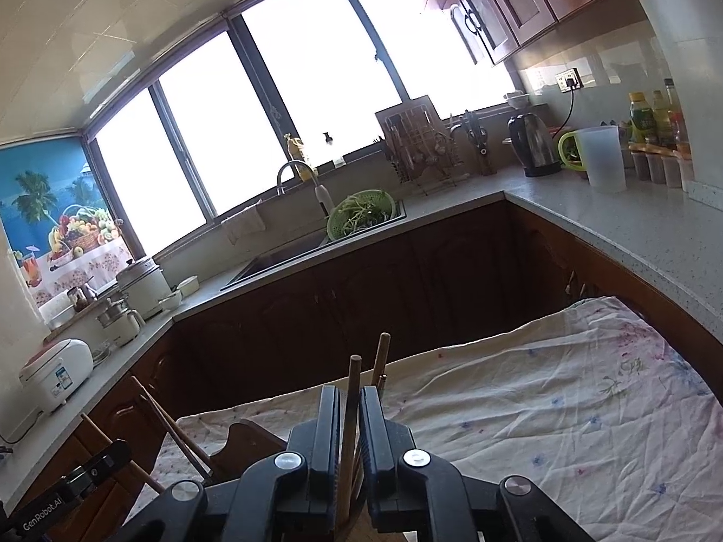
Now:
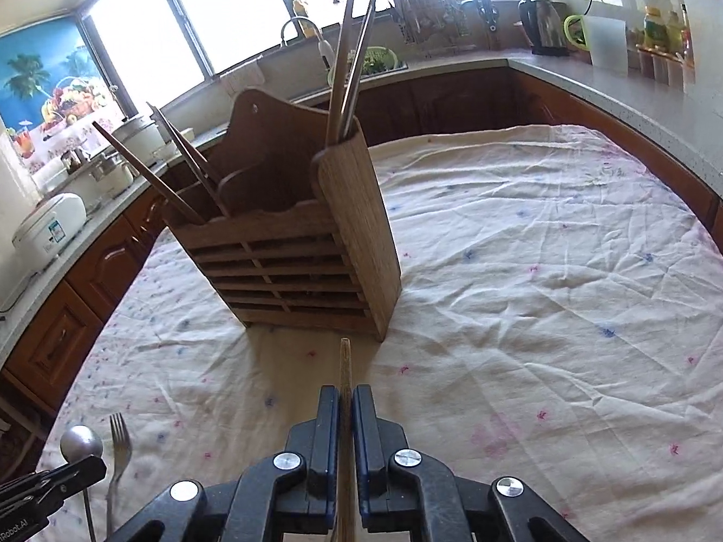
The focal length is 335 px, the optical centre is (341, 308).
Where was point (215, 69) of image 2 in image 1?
[216, 211]
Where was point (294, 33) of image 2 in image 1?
[290, 176]
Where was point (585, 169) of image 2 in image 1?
[602, 370]
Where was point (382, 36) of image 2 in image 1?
[376, 176]
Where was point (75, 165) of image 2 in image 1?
[81, 303]
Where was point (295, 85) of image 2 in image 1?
[295, 232]
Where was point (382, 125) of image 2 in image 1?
[384, 281]
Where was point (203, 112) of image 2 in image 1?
[207, 258]
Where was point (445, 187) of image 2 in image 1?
[459, 425]
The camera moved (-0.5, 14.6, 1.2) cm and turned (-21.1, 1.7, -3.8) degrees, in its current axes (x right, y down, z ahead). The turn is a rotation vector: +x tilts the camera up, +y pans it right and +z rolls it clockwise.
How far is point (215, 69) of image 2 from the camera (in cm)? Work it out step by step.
In image 1: (216, 211)
Lens distortion: too large to triangulate
Depth by eye ≈ 151.3 cm
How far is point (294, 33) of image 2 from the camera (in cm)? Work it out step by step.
In image 1: (290, 176)
Lens distortion: too large to triangulate
Depth by eye ≈ 119.2 cm
